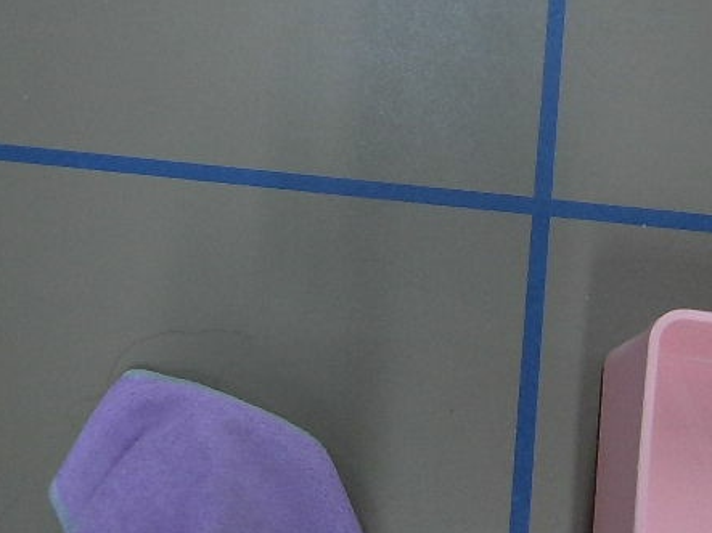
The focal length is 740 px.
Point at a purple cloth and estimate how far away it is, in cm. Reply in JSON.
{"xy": [200, 506], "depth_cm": 34.5}
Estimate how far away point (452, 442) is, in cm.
39.2
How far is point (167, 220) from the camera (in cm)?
42.7
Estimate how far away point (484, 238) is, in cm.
41.4
